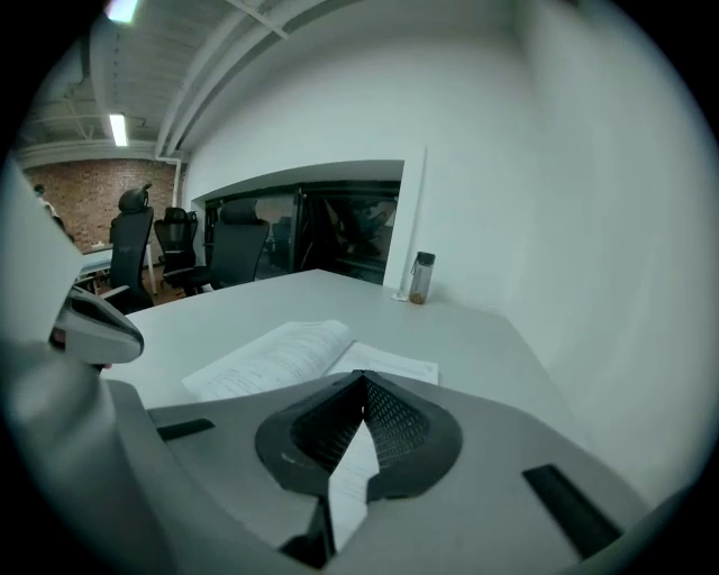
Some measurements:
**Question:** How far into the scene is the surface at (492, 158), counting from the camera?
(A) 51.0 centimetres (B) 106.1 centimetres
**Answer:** (A)

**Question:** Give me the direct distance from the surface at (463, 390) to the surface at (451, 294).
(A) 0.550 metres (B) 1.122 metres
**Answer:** (A)

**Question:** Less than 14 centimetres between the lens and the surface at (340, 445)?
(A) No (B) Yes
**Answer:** (B)

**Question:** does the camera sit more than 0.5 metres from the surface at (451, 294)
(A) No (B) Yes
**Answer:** (B)

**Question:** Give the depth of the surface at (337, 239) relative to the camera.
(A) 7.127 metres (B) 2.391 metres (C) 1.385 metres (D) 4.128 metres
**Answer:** (C)

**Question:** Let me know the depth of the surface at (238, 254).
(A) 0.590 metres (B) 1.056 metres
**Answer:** (B)

